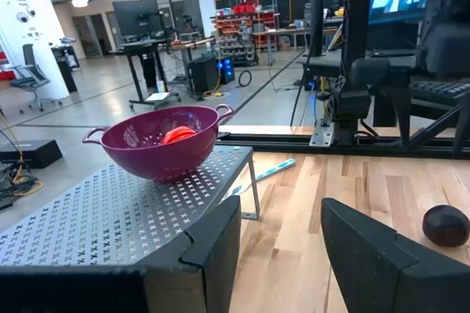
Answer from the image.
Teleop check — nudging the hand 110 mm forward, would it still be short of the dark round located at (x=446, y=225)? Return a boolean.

True

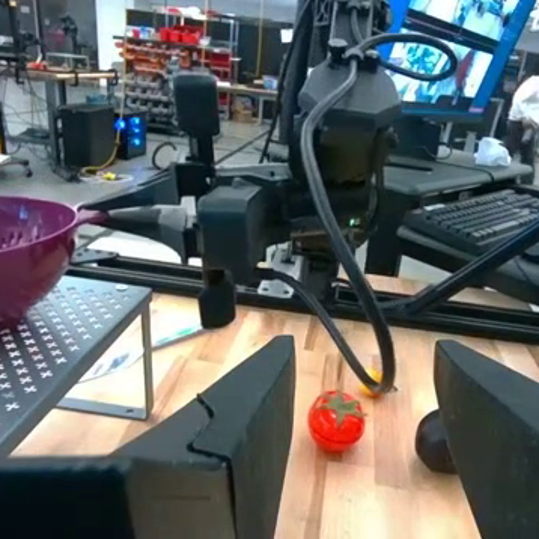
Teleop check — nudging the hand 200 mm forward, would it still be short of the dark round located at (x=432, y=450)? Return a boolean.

True

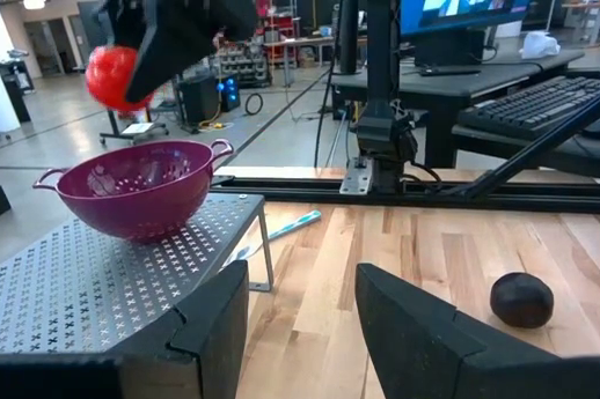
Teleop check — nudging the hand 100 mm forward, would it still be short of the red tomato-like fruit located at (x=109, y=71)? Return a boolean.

True

